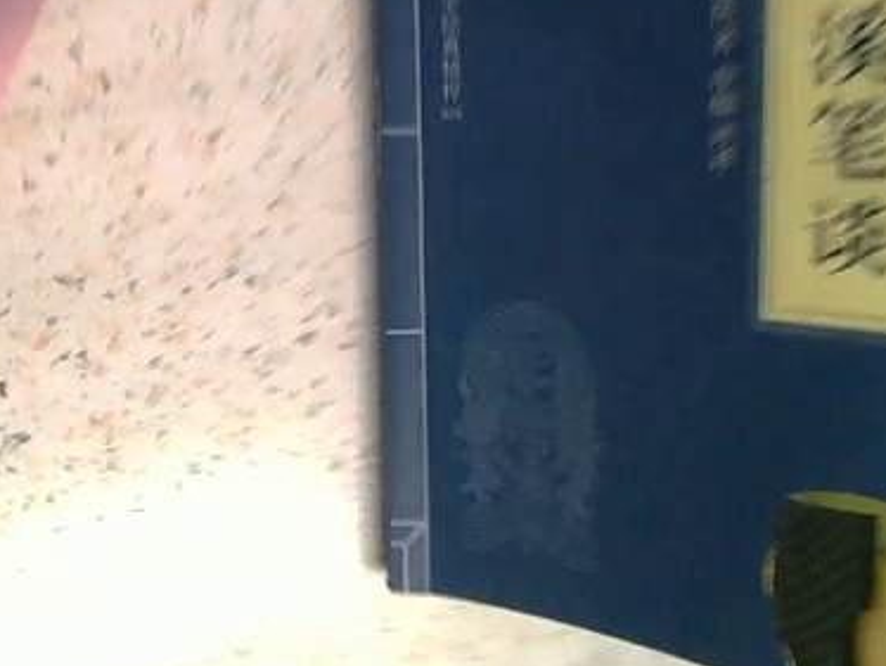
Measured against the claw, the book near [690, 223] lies right.
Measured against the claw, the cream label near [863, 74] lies right.
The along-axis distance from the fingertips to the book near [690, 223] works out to 103 mm.
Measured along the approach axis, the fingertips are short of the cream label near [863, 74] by 97 mm.
